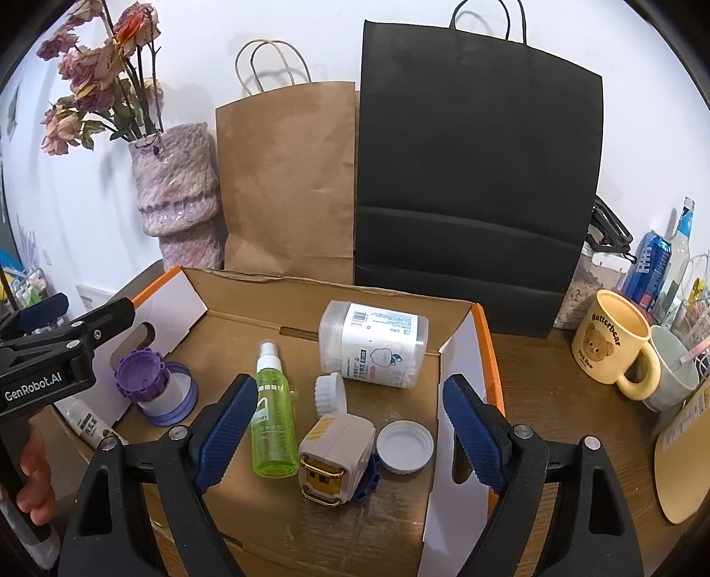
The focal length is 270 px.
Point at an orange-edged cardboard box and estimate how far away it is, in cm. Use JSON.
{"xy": [488, 355], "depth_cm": 16.8}
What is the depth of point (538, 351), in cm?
26.0
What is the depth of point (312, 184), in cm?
28.7
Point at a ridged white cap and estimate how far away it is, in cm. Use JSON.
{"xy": [330, 393], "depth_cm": 18.1}
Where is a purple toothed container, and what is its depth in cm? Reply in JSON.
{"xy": [151, 381], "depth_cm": 16.9}
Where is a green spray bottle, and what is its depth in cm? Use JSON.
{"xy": [273, 421], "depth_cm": 16.6}
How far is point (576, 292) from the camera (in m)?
0.25
